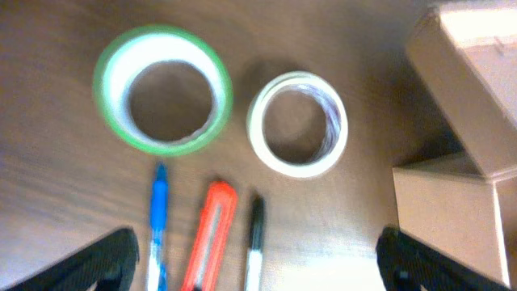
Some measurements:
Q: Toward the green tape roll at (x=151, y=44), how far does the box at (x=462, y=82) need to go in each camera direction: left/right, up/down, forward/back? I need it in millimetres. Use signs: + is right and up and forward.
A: (-239, 28, 0)
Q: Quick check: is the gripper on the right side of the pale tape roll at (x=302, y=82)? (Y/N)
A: N
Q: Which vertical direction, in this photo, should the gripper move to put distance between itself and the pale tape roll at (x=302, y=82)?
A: down
